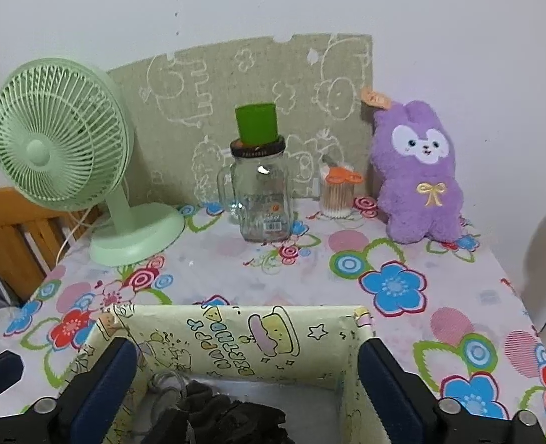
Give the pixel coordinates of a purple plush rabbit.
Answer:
(422, 181)

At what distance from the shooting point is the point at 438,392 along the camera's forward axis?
0.707ft

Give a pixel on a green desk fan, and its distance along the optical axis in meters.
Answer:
[64,146], 0.285 meters

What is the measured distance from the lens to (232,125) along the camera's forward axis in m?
0.50

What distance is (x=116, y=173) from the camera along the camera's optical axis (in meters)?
0.35

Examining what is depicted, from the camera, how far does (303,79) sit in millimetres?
454

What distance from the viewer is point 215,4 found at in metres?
0.39

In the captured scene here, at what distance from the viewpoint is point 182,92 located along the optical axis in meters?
0.47

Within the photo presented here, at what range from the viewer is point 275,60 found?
441mm

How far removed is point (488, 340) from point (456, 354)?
0.05 m

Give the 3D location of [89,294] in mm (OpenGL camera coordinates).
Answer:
(-259, -97, -372)

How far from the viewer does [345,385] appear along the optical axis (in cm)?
19.9

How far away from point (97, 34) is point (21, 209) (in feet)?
1.49

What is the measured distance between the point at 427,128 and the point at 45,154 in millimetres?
513

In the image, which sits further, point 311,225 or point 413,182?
point 311,225

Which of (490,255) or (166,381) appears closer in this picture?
(166,381)

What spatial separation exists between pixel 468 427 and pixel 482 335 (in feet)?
0.91

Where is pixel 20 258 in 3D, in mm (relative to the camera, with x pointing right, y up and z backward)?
(-711, -80, -655)

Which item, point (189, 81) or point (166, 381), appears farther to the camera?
point (189, 81)
